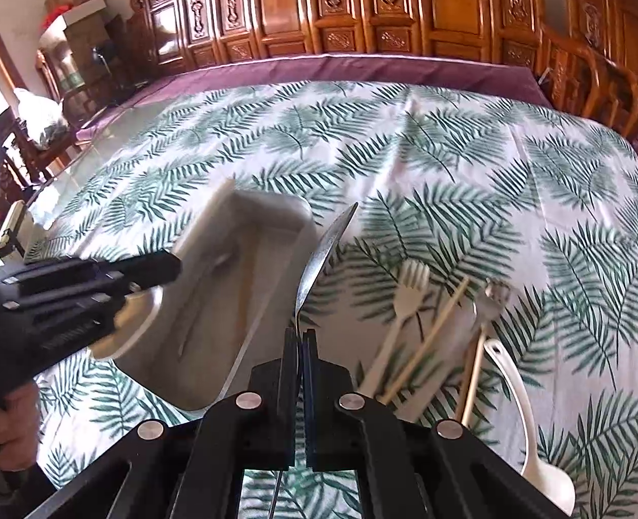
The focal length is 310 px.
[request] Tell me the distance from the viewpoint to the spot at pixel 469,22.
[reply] ~78.4 centimetres
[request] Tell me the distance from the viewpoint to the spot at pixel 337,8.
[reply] ~93.3 centimetres
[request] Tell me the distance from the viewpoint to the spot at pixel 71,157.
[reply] ~131.0 centimetres
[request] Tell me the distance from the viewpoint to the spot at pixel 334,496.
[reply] ~17.6 centimetres
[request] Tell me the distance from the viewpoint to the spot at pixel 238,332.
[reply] ~26.9 centimetres
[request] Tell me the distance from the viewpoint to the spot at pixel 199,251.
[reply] ~30.6 centimetres
